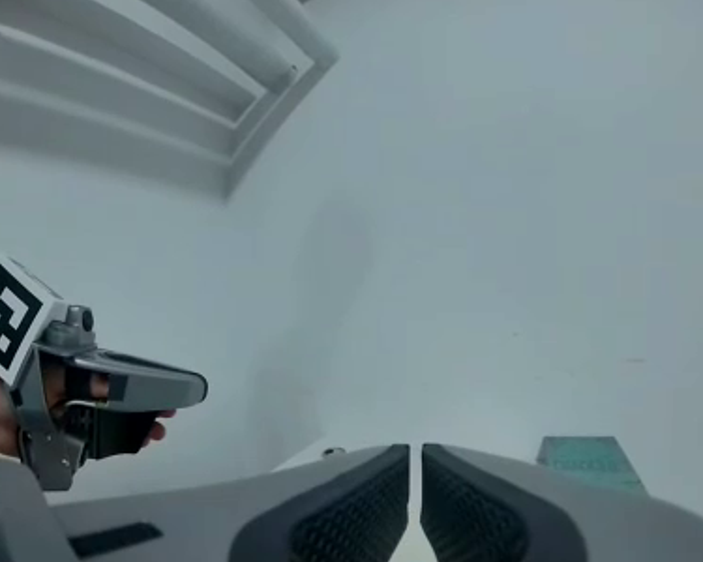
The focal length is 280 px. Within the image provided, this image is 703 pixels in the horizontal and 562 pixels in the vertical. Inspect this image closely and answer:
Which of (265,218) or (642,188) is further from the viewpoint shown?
(265,218)

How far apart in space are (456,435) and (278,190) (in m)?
0.951

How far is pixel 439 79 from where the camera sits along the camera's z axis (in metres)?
0.701

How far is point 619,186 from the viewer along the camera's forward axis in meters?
0.454

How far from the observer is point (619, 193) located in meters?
0.454

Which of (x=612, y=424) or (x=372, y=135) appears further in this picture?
(x=372, y=135)

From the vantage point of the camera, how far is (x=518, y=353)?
562 mm

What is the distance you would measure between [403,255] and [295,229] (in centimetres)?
39.1

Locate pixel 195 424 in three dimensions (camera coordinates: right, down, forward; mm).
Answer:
(-569, 492, 906)

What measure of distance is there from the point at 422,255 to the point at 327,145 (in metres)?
0.495

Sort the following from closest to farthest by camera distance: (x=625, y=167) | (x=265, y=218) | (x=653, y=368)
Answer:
(x=653, y=368)
(x=625, y=167)
(x=265, y=218)

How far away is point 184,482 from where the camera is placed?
0.819 metres

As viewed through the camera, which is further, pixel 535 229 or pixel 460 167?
pixel 460 167

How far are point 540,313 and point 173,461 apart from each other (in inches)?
47.39

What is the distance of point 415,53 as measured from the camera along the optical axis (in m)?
0.746

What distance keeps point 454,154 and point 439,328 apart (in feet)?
1.486

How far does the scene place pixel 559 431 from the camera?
49.1cm

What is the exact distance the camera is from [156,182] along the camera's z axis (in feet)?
2.920

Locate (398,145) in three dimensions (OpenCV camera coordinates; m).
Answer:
(0.121, -0.385, 0.754)

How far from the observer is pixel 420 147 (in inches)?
28.30

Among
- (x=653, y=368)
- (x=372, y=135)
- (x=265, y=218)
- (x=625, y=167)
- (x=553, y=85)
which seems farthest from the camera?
(x=265, y=218)

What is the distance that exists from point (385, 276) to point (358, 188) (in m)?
0.273

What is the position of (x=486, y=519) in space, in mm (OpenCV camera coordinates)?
(32, 62, 53)
